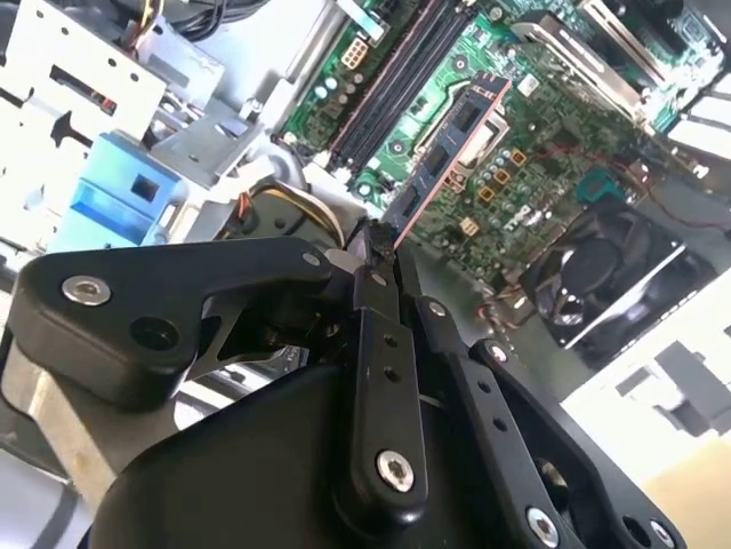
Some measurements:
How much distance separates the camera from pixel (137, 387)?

2.6 inches or so.

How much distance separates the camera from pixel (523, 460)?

3.0 inches or so.

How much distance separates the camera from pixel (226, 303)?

3.6 inches or so.

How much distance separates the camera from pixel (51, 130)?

8.2 inches or so.

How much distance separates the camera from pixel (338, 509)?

2.4 inches or so.

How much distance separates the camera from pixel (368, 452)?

2.5 inches or so.

